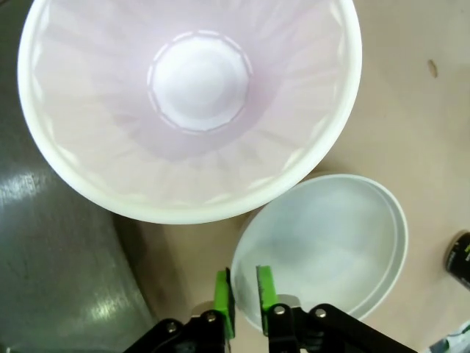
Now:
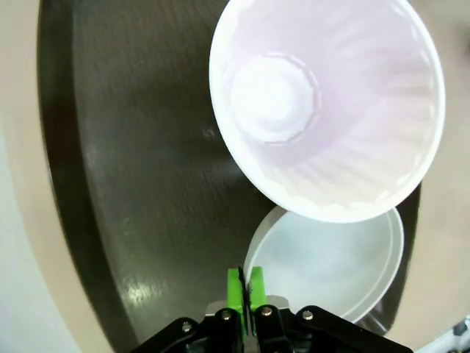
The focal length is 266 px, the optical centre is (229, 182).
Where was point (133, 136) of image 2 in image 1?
out of view
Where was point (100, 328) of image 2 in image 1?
out of view
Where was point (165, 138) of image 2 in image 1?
out of view
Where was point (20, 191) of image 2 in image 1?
out of view
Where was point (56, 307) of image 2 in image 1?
out of view
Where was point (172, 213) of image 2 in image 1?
out of view
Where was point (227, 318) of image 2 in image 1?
on the gripper
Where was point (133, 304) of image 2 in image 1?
out of view
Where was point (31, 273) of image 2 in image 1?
out of view
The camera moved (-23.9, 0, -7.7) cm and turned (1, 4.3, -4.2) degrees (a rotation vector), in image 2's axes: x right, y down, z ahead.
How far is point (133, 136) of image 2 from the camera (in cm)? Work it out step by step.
In image 1: out of view, so can't triangulate
Estimated depth ≈ 17.6 cm
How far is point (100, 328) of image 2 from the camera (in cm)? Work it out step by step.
In image 1: out of view, so can't triangulate
Estimated depth ≈ 21.2 cm
